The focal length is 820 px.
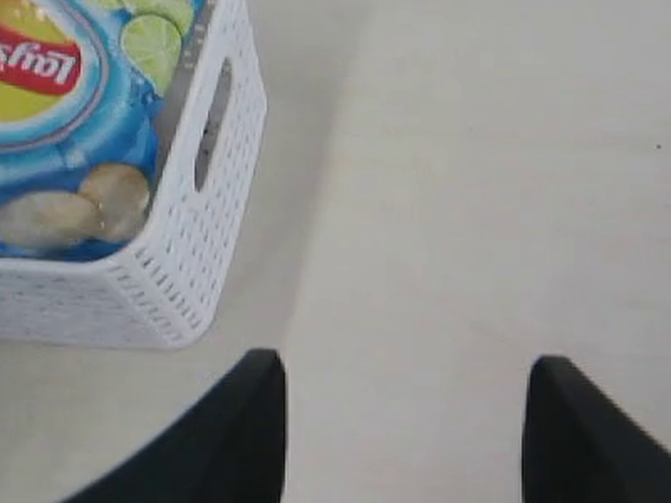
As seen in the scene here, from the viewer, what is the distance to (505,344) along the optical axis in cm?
29.9

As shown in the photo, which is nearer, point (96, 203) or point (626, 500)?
point (626, 500)

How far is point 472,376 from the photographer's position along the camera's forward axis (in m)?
0.30

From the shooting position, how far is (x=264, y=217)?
0.34 m

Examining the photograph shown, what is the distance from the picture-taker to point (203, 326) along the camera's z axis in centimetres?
29.6

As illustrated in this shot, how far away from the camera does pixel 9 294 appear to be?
0.857 ft

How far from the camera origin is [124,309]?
26.2 centimetres

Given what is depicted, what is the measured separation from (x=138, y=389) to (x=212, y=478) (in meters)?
0.24

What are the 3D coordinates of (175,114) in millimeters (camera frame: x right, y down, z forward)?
(-47, -40, 245)

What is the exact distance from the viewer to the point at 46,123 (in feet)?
0.72

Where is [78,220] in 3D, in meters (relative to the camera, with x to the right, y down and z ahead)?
(-0.070, -0.009, 0.231)

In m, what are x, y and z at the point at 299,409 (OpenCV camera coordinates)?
(-0.013, 0.056, 0.299)

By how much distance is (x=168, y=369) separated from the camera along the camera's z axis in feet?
1.02

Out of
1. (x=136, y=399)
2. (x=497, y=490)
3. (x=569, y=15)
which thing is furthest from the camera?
(x=569, y=15)

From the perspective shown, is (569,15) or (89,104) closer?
(89,104)

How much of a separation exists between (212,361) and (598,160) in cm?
17.1

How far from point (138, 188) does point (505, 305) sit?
0.14 m

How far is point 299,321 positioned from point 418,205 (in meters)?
0.07

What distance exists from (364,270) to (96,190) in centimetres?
12.1

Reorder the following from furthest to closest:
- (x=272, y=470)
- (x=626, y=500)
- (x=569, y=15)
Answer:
(x=569, y=15) > (x=272, y=470) > (x=626, y=500)

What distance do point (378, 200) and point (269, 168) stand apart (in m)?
0.05

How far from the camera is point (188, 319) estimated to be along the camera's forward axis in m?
0.28

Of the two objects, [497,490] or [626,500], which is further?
[497,490]
